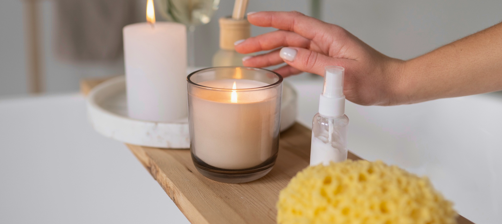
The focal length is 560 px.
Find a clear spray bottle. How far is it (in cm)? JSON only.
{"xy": [330, 120], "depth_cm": 46.3}
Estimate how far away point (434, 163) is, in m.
0.669
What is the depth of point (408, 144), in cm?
70.1
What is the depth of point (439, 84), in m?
0.548
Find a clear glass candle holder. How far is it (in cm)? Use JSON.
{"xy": [234, 121], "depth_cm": 46.6}
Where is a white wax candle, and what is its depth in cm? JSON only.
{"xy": [156, 70], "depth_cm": 58.6}
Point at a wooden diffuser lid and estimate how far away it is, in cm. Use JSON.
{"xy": [233, 31], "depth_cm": 61.0}
